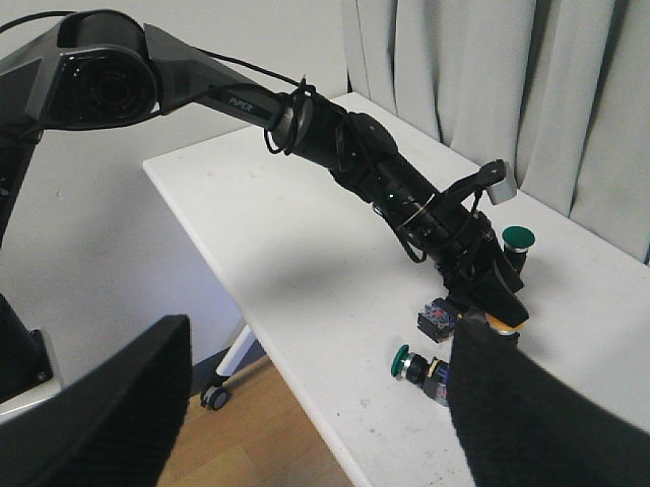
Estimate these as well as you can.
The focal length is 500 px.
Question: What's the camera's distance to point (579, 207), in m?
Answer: 0.719

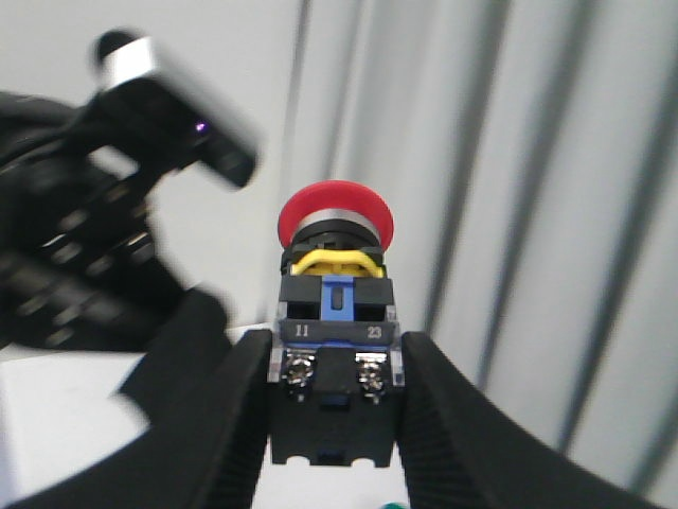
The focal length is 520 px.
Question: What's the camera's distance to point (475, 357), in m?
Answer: 0.663

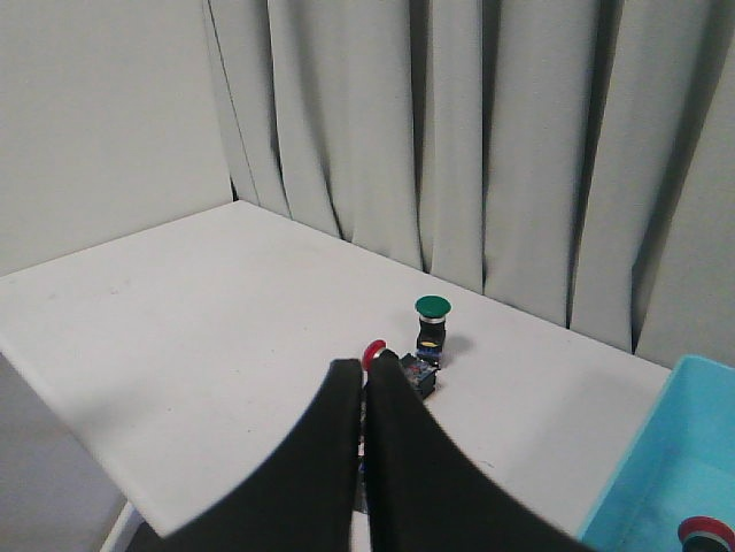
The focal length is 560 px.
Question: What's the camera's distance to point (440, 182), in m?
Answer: 0.718

